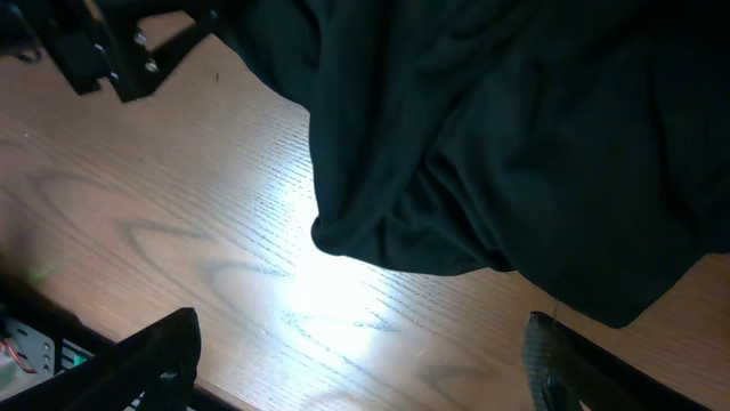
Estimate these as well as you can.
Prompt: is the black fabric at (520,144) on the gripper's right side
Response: Yes.

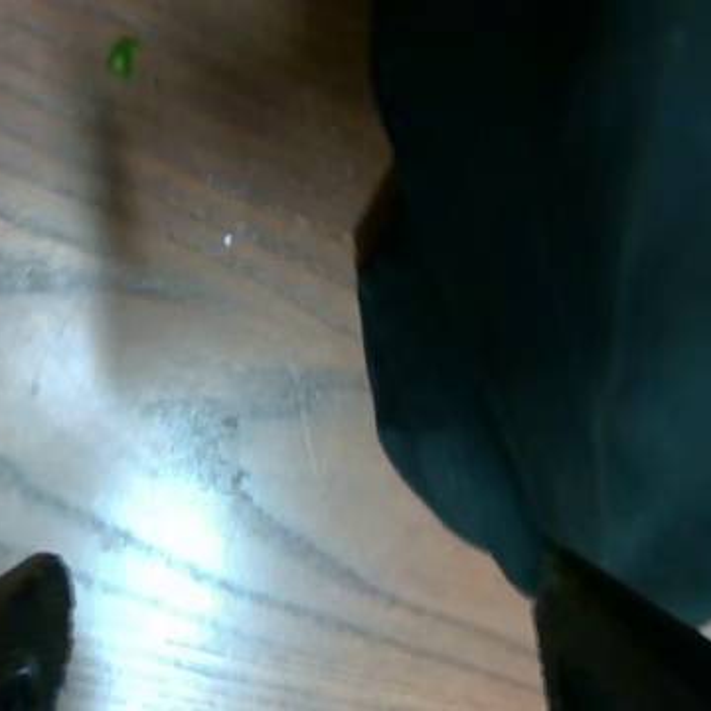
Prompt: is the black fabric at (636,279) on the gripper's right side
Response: Yes.

